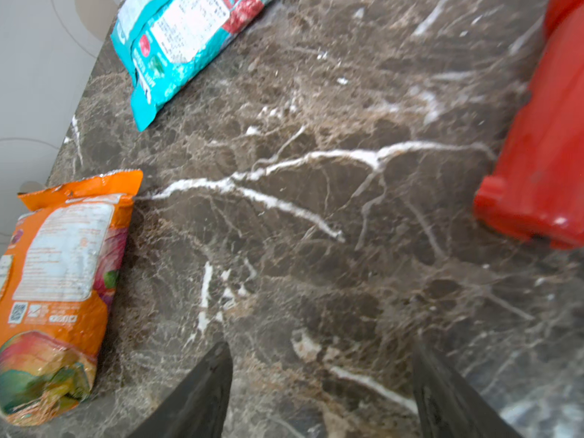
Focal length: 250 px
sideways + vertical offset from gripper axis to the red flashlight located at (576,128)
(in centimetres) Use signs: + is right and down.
(8.9, -7.4)
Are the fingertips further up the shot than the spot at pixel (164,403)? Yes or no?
Yes
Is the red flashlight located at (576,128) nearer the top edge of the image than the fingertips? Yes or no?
Yes
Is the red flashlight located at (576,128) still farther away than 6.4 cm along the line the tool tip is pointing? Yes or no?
No
